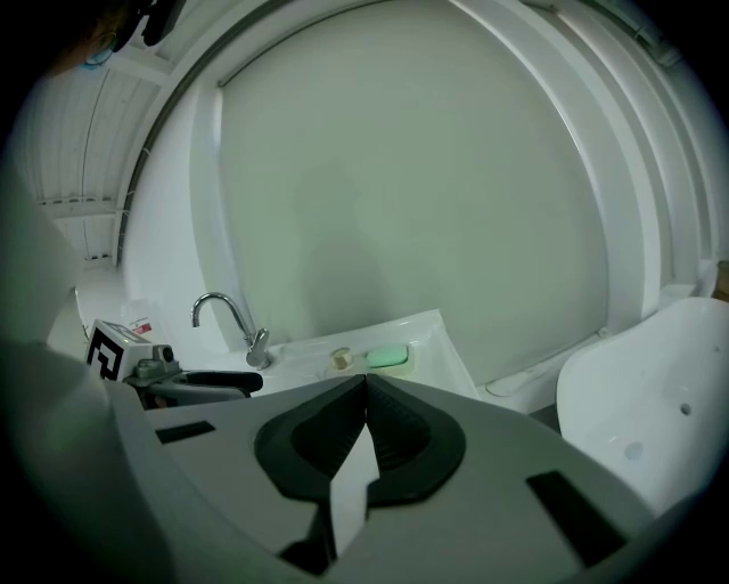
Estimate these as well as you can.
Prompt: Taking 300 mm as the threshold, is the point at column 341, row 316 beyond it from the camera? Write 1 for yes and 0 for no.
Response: 1

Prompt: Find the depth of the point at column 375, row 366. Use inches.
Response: 12.7 in.

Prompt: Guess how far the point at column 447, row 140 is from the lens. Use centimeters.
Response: 41.0 cm.

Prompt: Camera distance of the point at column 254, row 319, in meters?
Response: 0.691 m.

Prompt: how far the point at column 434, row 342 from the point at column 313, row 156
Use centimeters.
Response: 68.8 cm.

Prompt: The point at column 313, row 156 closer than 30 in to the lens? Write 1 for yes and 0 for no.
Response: 1

